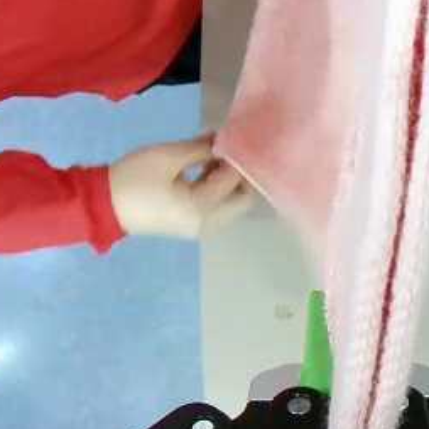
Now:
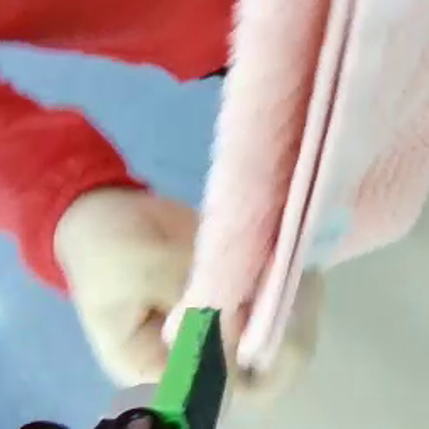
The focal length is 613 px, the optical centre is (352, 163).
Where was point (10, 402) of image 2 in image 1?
out of view
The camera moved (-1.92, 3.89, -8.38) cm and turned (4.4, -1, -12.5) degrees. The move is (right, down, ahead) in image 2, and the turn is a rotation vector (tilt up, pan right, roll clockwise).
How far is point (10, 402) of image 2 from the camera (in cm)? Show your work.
Same point in image 1: out of view, so can't triangulate
Depth ≈ 235.9 cm
